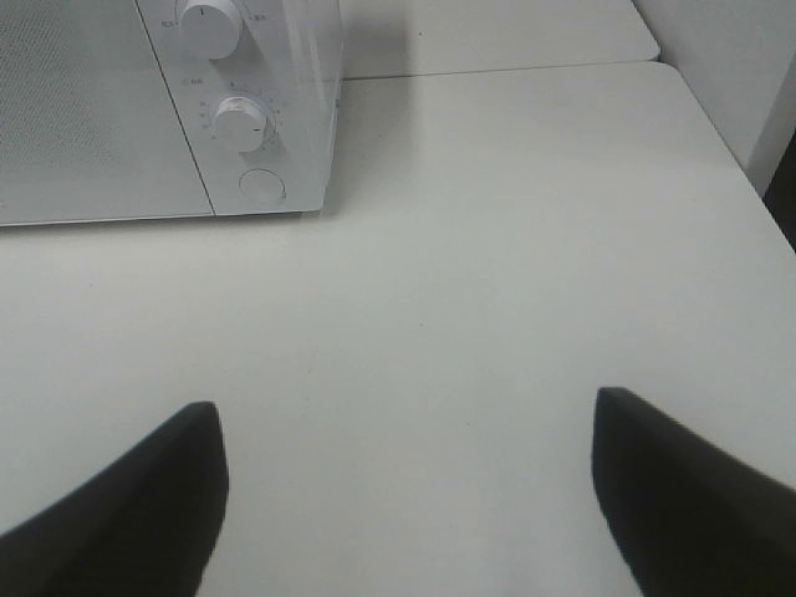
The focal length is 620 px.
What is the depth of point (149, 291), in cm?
47.2
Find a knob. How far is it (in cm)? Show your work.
Pixel: (239, 121)
Edge pixels: (229, 147), (252, 101)
Size in the image = sqrt((252 - 229)^2 + (147 - 101)^2) = 51 px
Physical size: about 3.8 cm
Depth = focal length * physical size / size in the image = 620 * 3.8 / 51 = 46.2 cm
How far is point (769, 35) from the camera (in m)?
0.500
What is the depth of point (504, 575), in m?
0.329
